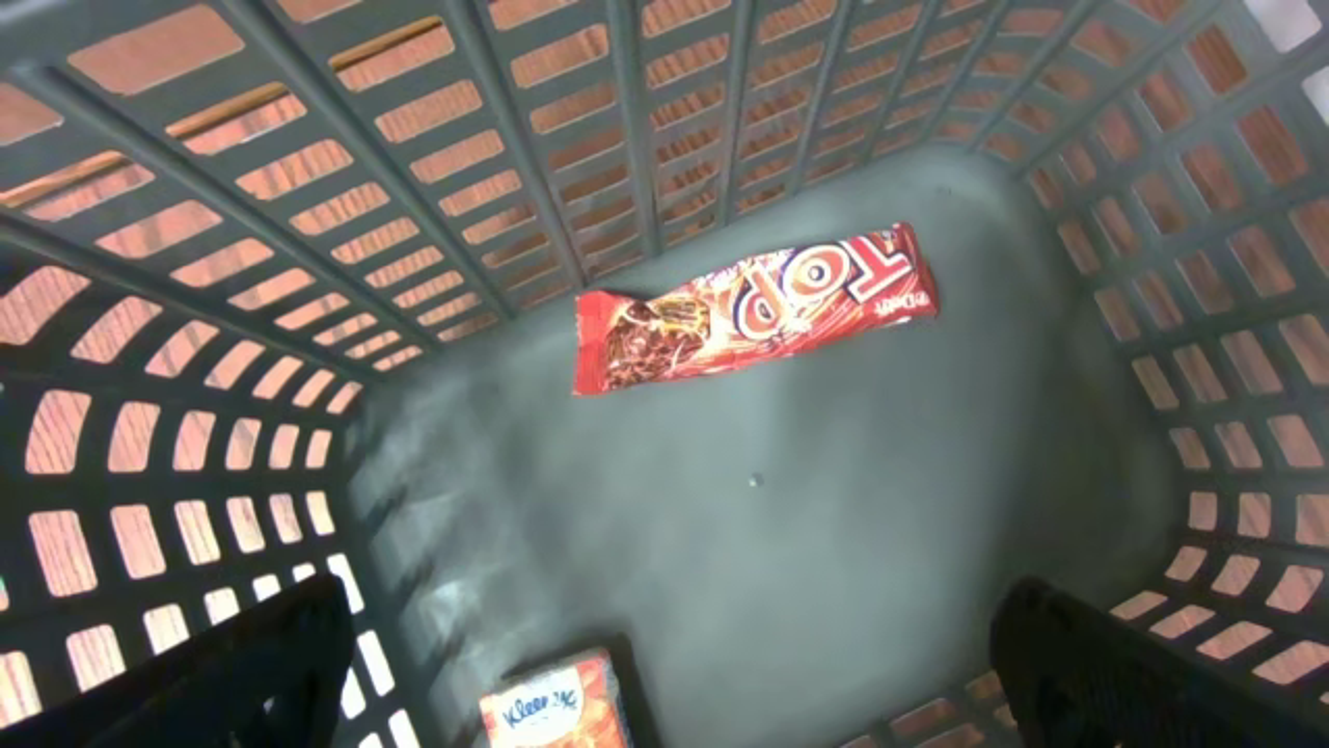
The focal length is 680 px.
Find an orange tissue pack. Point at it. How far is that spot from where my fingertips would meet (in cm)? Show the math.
Where the fingertips would meet: at (661, 613), depth ≈ 9.5 cm
Orange tissue pack: at (555, 709), depth ≈ 27.4 cm
Ahead = object depth - fingertip depth = 27.4 - 9.5 = 17.9 cm
Right of the fingertips ≈ -4.5 cm
Down from the fingertips ≈ 10.3 cm
Straight-line distance = √(ahead² + right² + down²) = √(17.9² + (-4.5)² + 10.3²) = 21.1 cm
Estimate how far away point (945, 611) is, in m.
0.30
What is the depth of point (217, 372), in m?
0.22
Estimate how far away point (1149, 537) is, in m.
0.30
